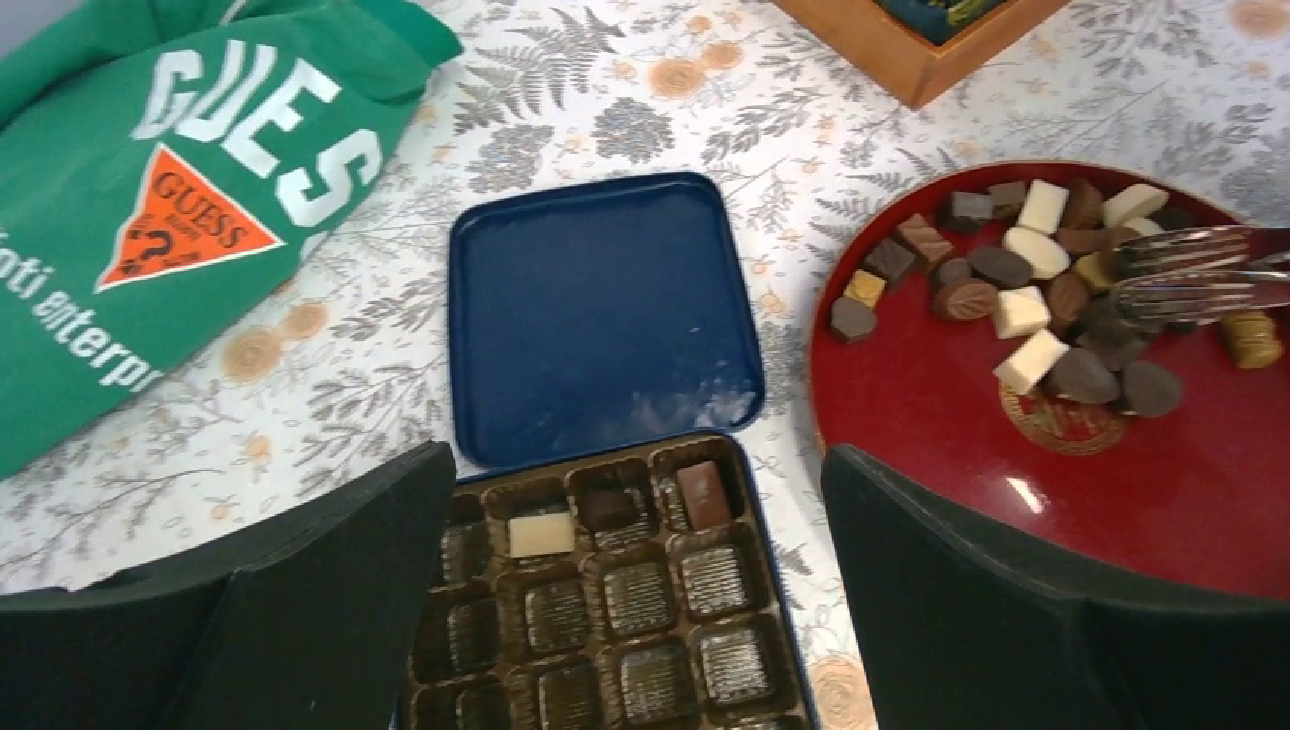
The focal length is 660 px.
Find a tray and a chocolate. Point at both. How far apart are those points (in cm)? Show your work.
Tray: pixel (619, 634), depth ≈ 33.8 cm
Chocolate: pixel (1001, 266), depth ≈ 38.7 cm
Offset in the image plane ≈ 30.1 cm
Depth offset = 38.7 − 33.8 = 4.9 cm
Total distance = √(offset in the image plane² + depth offset²) = √(30.1² + 4.9²) = 30.5 cm
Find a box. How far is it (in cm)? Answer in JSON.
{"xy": [916, 67], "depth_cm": 43.8}
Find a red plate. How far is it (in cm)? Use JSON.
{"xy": [1158, 495], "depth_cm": 34.9}
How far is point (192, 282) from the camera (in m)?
0.405
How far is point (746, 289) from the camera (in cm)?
40.7
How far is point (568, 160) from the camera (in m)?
0.468
